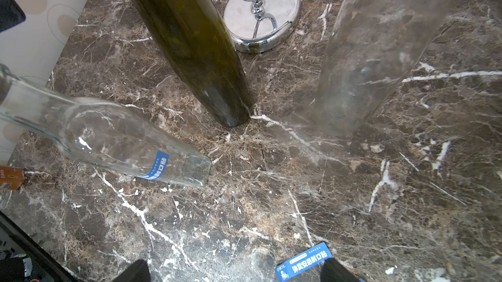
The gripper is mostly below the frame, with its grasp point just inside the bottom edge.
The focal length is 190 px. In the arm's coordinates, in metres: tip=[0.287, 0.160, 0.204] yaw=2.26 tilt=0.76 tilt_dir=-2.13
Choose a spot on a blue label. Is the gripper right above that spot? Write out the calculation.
Blue label: pixel (310, 258)
Spot straight below the gripper: (273, 233)
Error right in the picture ≈ 0.050 m
Error up in the picture ≈ -0.029 m
Picture right, in the arm's axes = (cos(yaw), sin(yaw)) = (cos(2.26), sin(2.26)) = (-0.636, 0.772)
Picture up, in the arm's axes = (-sin(yaw), cos(yaw)) = (-0.772, -0.636)
Move = error right × picture right + error up × picture up = 0.050 × (-0.636, 0.772) + (-0.029) × (-0.772, -0.636) = (-0.009, 0.057) m
Target = tip + move = (0.287, 0.160) + (-0.009, 0.057) = (0.278, 0.217) m
Distance to move = √((-0.009)² + 0.057²) = 0.058 m
Lined up (within 0.02 m)? 0.058 ≥ 0.02, so no
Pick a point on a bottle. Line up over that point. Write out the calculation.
Bottle: pixel (96, 131)
Spot straight below the gripper: (273, 233)
Error right in the picture ≈ -0.123 m
Error up in the picture ≈ 0.087 m
Picture right, in the arm's axes = (cos(yaw), sin(yaw)) = (cos(2.26), sin(2.26)) = (-0.636, 0.772)
Picture up, in the arm's axes = (-sin(yaw), cos(yaw)) = (-0.772, -0.636)
Move = error right × picture right + error up × picture up = -0.123 × (-0.636, 0.772) + 0.087 × (-0.772, -0.636) = (0.011, -0.150) m
Target = tip + move = (0.287, 0.160) + (0.011, -0.150) = (0.298, 0.010) m
Distance to move = √(0.011² + (-0.150)²) = 0.150 m
Lined up before moving (within 0.02 m)? 0.150 ≥ 0.02, so no
